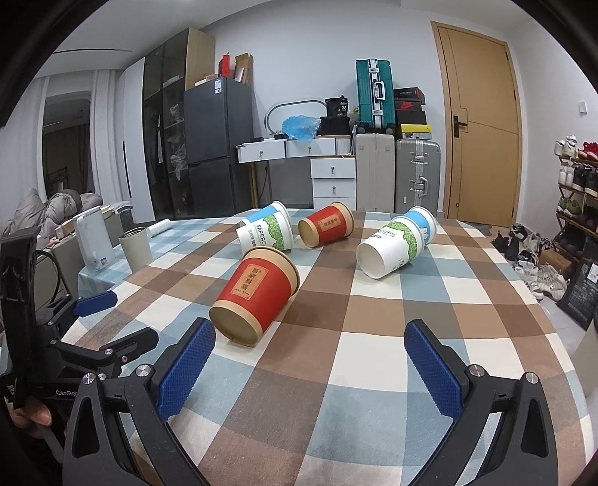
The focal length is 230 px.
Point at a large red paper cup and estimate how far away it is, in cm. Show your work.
Location: (264, 280)
Opposite edges: (231, 277), (278, 313)
Size in pixels = sqrt((278 - 231)**2 + (313 - 277)**2) = 59 px
Real size ~ 5.8 cm
Depth = focal length * real size / size in pixels = 230 * 5.8 / 59 = 22.6 cm
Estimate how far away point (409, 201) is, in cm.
159.5
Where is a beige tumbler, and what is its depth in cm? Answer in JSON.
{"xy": [133, 242], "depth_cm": 46.3}
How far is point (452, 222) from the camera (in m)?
0.529
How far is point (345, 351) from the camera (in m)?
0.198
